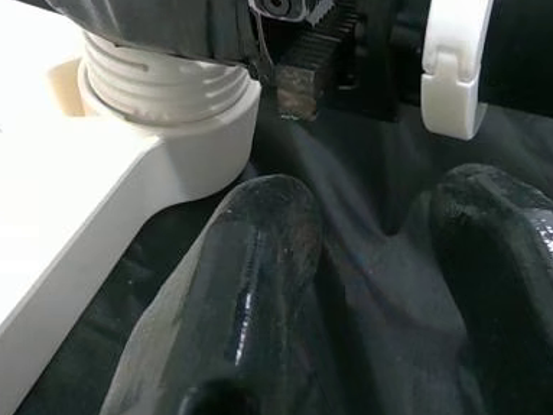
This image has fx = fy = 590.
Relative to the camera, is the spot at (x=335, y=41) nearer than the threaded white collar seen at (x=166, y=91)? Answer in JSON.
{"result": true}
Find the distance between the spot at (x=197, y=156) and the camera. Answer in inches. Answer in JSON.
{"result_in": 8.0}
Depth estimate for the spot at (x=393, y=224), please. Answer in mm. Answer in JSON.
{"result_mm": 236}
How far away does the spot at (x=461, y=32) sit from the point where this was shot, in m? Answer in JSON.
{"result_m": 0.089}
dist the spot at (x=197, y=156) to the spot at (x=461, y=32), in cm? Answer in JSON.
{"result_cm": 12.7}
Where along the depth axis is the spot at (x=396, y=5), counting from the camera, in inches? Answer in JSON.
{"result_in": 4.1}
